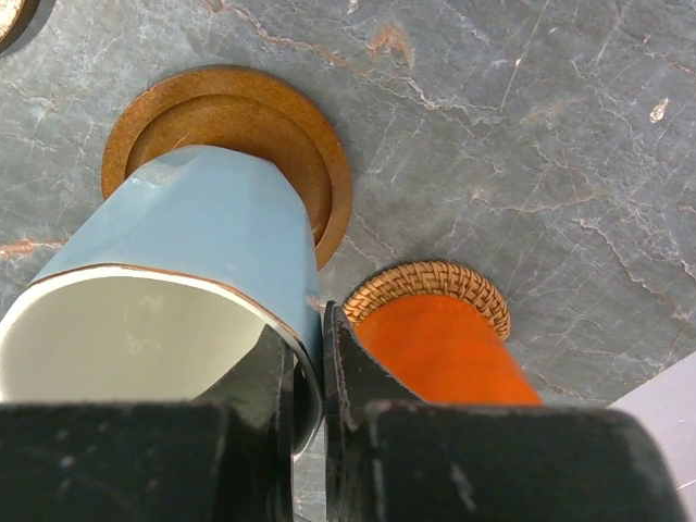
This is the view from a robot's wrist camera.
Input: Estimate depth: pixel x=635, y=218. Give it in metres. Just the number.
Output: 0.243
Input: Checking: how far is pixel x=552, y=309 from my camera right now, in metres? Just the number.
Output: 0.268
Input: Give me the depth of pixel x=422, y=36. Give it in metres. Just the number.
Output: 0.192
